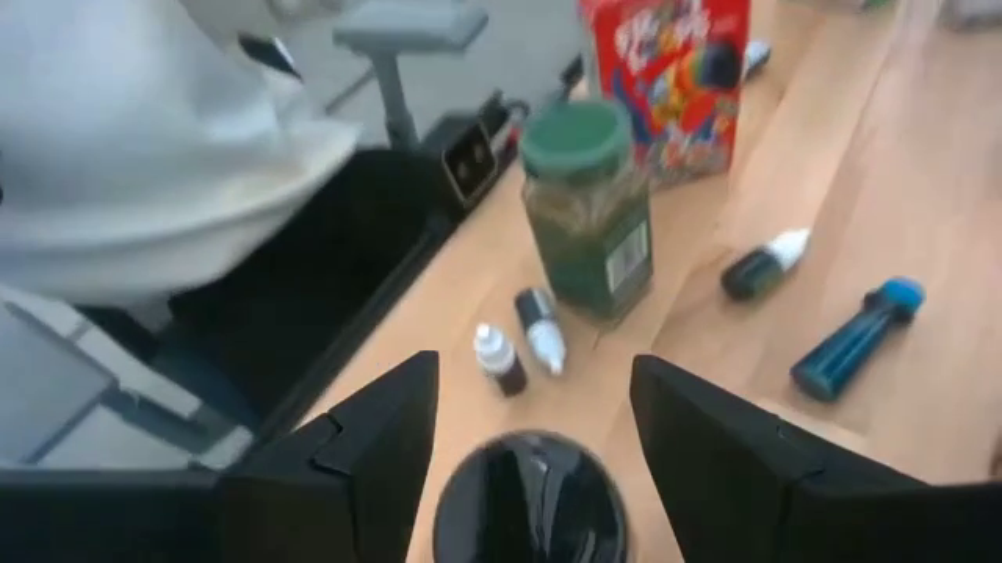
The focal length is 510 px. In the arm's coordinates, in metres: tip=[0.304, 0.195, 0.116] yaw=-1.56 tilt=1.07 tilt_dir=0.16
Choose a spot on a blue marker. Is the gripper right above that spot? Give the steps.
Blue marker: at (860, 338)
Where the gripper would land: (608, 528)
Gap right in the image ~ 0.114 m
Gap up in the image ~ 0.061 m
Image right, in the arm's axes = (cos(yaw), sin(yaw)) = (cos(-1.56), sin(-1.56)) = (0.011, -1.000)
Image up, in the arm's axes = (-sin(yaw), cos(yaw)) = (1.000, 0.011)
Move = gap right * image right + gap up * image up = 0.114 * (0.011, -1.000) + 0.061 * (1.000, 0.011) = (0.062, -0.113) m
Target = tip + move = (0.304, 0.195) + (0.062, -0.113) = (0.366, 0.082) m
Distance to move = sqrt(0.062**2 + (-0.113)**2) = 0.129 m
Lined up (within 0.02 m)? 0.129 >= 0.02, so no
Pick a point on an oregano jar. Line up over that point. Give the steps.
Oregano jar: at (591, 211)
Where the gripper would land: (608, 528)
Gap right in the image ~ 0.014 m (as if seen from straight overhead; perspective puts the point's pixel left of the landing spot)
Gap up in the image ~ 0.096 m
Image right, in the arm's axes = (cos(yaw), sin(yaw)) = (cos(-1.56), sin(-1.56)) = (0.011, -1.000)
Image up, in the arm's axes = (-sin(yaw), cos(yaw)) = (1.000, 0.011)
Move = gap right * image right + gap up * image up = 0.014 * (0.011, -1.000) + 0.096 * (1.000, 0.011) = (0.096, -0.013) m
Target = tip + move = (0.304, 0.195) + (0.096, -0.013) = (0.400, 0.182) m
Distance to move = sqrt(0.096**2 + (-0.013)**2) = 0.097 m
Lined up before the move (within 0.02 m)? 0.097 >= 0.02, so no
